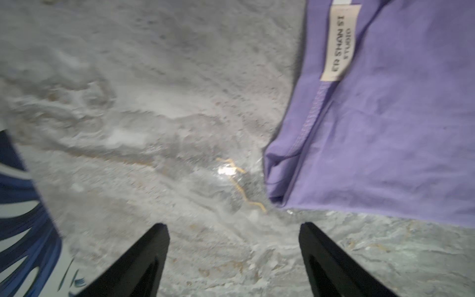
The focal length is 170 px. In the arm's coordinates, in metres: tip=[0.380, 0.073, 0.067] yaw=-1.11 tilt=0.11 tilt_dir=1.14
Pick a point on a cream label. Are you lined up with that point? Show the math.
Cream label: pixel (339, 41)
Spot straight below the gripper: (238, 174)
Gap right in the image ≈ 0.063 m
Gap up in the image ≈ 0.097 m
Image right, in the arm's axes = (cos(yaw), sin(yaw)) = (cos(-1.11), sin(-1.11)) = (0.445, -0.896)
Image up, in the arm's axes = (-sin(yaw), cos(yaw)) = (0.896, 0.445)
Move = gap right * image right + gap up * image up = 0.063 * (0.445, -0.896) + 0.097 * (0.896, 0.445) = (0.115, -0.013) m
New position = tip + move = (0.380, 0.073) + (0.115, -0.013) = (0.495, 0.060) m
Distance to move = sqrt(0.115^2 + (-0.013)^2) = 0.116 m
Lined up (within 0.02 m)? 0.116 >= 0.02, so no
